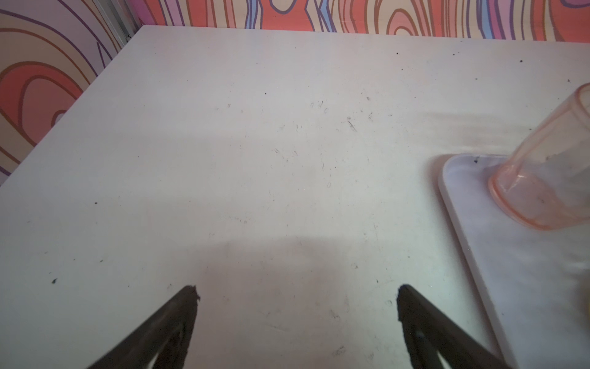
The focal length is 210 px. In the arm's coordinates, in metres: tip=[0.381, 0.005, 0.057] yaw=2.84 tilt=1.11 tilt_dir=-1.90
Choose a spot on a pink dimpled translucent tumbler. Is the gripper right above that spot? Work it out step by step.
Pink dimpled translucent tumbler: at (539, 185)
Spot straight below the gripper: (292, 311)
Offset right in the image ≈ 0.221 m
Offset up in the image ≈ 0.090 m
Image right, in the arm's axes = (cos(yaw), sin(yaw)) = (cos(2.84), sin(2.84)) = (-0.955, 0.297)
Image up, in the arm's axes = (-sin(yaw), cos(yaw)) = (-0.297, -0.955)
Move = offset right * image right + offset up * image up = 0.221 * (-0.955, 0.297) + 0.090 * (-0.297, -0.955) = (-0.238, -0.020) m
New position = tip + move = (0.381, 0.005) + (-0.238, -0.020) = (0.143, -0.015) m
Distance to move = sqrt((-0.238)^2 + (-0.020)^2) = 0.239 m
Lined up (within 0.02 m)? 0.239 >= 0.02, so no
